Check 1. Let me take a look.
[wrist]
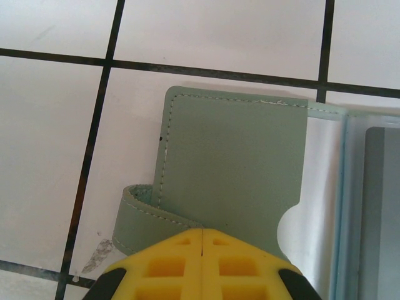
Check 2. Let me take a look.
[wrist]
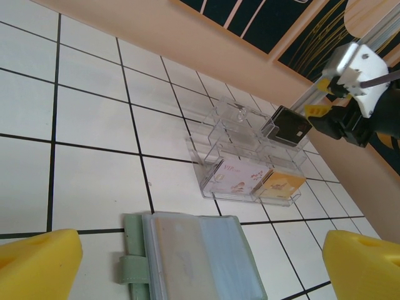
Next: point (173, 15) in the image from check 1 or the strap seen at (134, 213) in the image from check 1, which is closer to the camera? the strap seen at (134, 213) in the image from check 1
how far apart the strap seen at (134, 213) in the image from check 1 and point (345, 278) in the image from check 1 approx. 0.086 m
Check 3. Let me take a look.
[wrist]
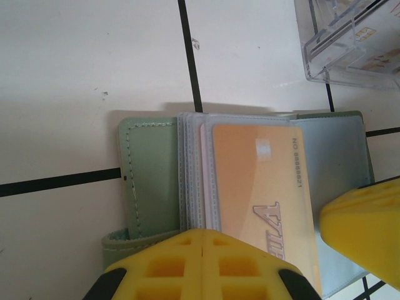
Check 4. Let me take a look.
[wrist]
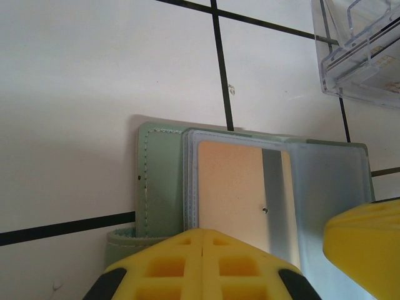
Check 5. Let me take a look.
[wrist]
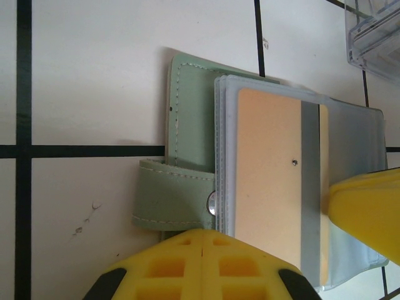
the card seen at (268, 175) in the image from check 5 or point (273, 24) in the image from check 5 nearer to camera the card seen at (268, 175) in the image from check 5
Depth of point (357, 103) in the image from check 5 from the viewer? approx. 0.167 m
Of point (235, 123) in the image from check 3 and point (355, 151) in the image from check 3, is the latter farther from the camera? yes
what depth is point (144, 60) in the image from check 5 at approx. 0.095 m
